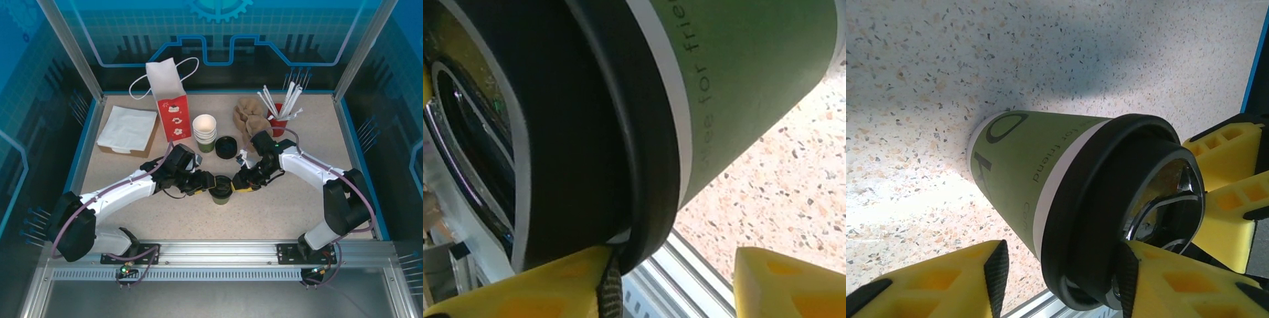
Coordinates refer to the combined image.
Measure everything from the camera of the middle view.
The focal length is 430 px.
Aligning the claw with the takeout coffee seen at (725, 13) in the gripper's frame takes 10 mm to the right and 49 mm up.
Along where the gripper points, the separation between its tips and the takeout coffee seen at (725, 13) is 25 mm.
